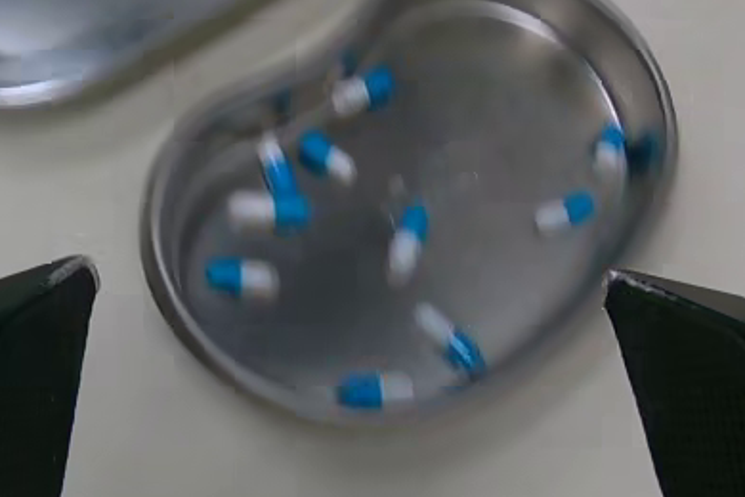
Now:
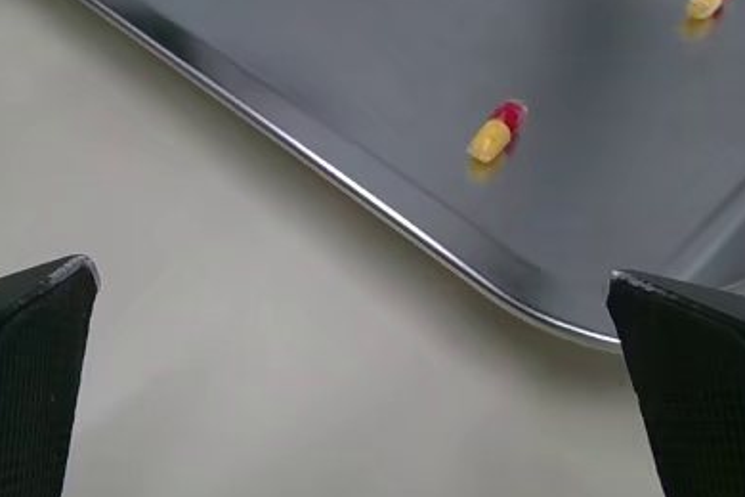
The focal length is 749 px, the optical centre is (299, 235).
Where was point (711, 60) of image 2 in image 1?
out of view
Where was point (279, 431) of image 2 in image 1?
out of view
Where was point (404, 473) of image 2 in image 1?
out of view
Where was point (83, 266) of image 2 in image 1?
on the gripper
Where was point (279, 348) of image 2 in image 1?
out of view
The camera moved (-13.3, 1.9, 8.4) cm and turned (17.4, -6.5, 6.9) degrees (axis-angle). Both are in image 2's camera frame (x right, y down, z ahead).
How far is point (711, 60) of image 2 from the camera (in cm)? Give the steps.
Match in image 1: out of view, so can't triangulate
Estimated depth ≈ 21.8 cm
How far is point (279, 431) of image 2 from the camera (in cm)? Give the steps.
Match in image 1: out of view, so can't triangulate
Estimated depth ≈ 15.5 cm
